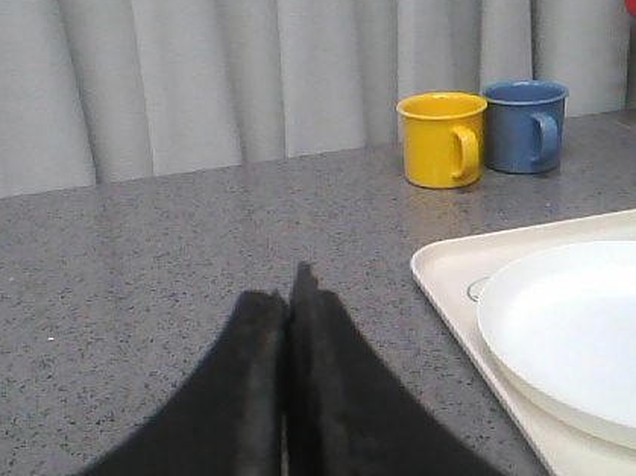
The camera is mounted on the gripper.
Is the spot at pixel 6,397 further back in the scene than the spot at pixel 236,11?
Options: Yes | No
No
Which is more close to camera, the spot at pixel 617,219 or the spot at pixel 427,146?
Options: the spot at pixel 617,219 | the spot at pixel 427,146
the spot at pixel 617,219
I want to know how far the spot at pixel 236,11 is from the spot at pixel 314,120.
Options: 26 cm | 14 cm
14 cm
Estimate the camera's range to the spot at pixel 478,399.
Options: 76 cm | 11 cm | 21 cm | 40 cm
40 cm
